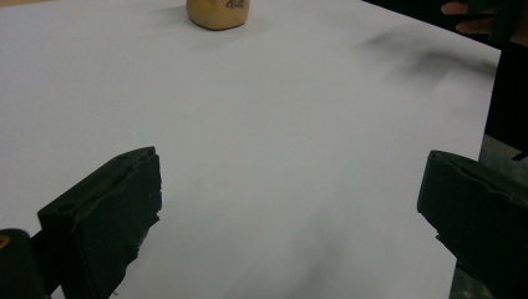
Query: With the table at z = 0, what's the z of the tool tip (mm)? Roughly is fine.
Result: 58mm
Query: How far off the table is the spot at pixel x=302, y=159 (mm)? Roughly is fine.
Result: 0mm
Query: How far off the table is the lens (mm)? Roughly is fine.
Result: 138mm
